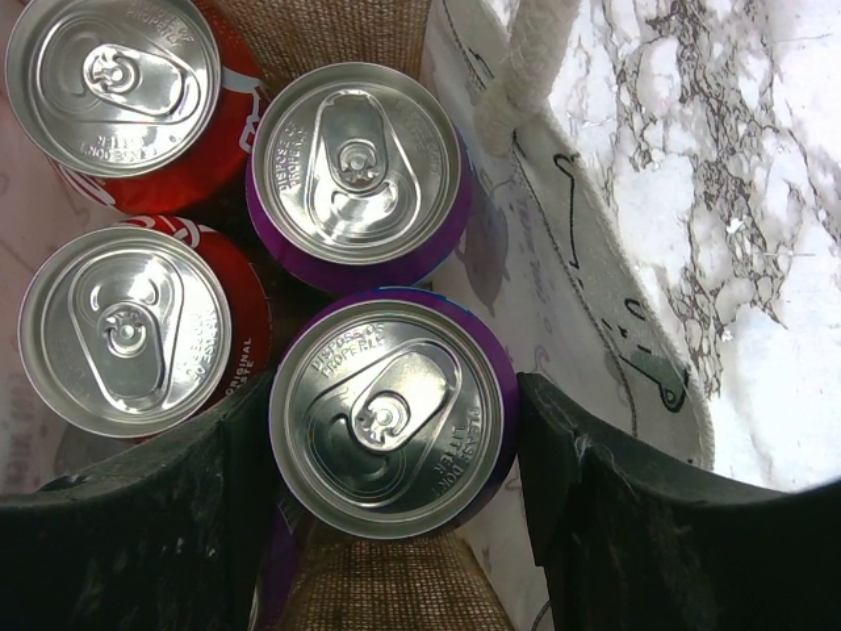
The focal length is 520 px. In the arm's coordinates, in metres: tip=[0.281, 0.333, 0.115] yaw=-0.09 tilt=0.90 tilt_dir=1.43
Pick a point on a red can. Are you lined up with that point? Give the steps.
Red can: at (138, 95)
Where the gripper would land, going straight down: (399, 381)
Gap right in the image ≈ -0.067 m
Gap up in the image ≈ 0.075 m
Image right, in the arm's axes = (cos(yaw), sin(yaw)) = (cos(-0.09), sin(-0.09)) = (0.996, -0.090)
Image up, in the arm's axes = (-sin(yaw), cos(yaw)) = (0.090, 0.996)
Move = gap right · image right + gap up · image up = -0.067 · (0.996, -0.090) + 0.075 · (0.090, 0.996) = (-0.060, 0.081) m
Goal = tip + move = (0.281, 0.333) + (-0.060, 0.081) = (0.221, 0.414) m
Distance to move = √((-0.060)² + 0.081²) = 0.101 m
Lined up (within 0.02 m)? 0.101 ≥ 0.02, so no
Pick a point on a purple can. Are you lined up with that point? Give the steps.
Purple can: at (358, 180)
Where the gripper would land, going straight down: (399, 381)
Gap right in the image ≈ -0.011 m
Gap up in the image ≈ 0.053 m
Image right, in the arm's axes = (cos(yaw), sin(yaw)) = (cos(-0.09), sin(-0.09)) = (0.996, -0.090)
Image up, in the arm's axes = (-sin(yaw), cos(yaw)) = (0.090, 0.996)
Move = gap right · image right + gap up · image up = -0.011 · (0.996, -0.090) + 0.053 · (0.090, 0.996) = (-0.006, 0.054) m
Goal = tip + move = (0.281, 0.333) + (-0.006, 0.054) = (0.275, 0.387) m
Distance to move = √((-0.006)² + 0.054²) = 0.054 m
Lined up (within 0.02 m)? 0.054 ≥ 0.02, so no
